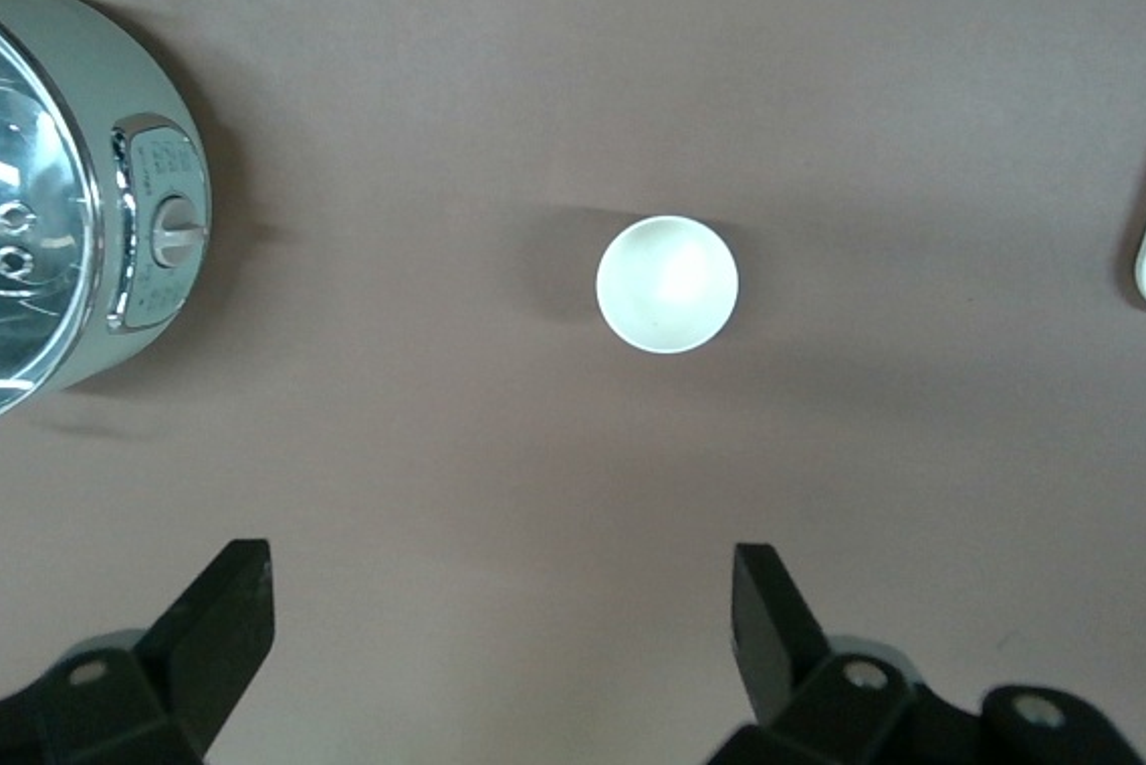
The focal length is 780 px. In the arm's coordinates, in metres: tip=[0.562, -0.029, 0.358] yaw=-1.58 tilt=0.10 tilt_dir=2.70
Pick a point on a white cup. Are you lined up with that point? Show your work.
White cup: at (668, 271)
Spot straight below the gripper: (558, 287)
Gap right in the image ≈ 0.068 m
Gap up in the image ≈ 0.016 m
Image right, in the arm's axes = (cos(yaw), sin(yaw)) = (cos(-1.58), sin(-1.58)) = (-0.009, -1.000)
Image up, in the arm's axes = (-sin(yaw), cos(yaw)) = (1.000, -0.009)
Move = gap right × image right + gap up × image up = 0.068 × (-0.009, -1.000) + 0.016 × (1.000, -0.009) = (0.015, -0.068) m
Goal = tip + move = (0.562, -0.029) + (0.015, -0.068) = (0.577, -0.097) m
Distance to move = √(0.015² + (-0.068)²) = 0.070 m
Lined up (within 0.02 m)? 0.070 ≥ 0.02, so no
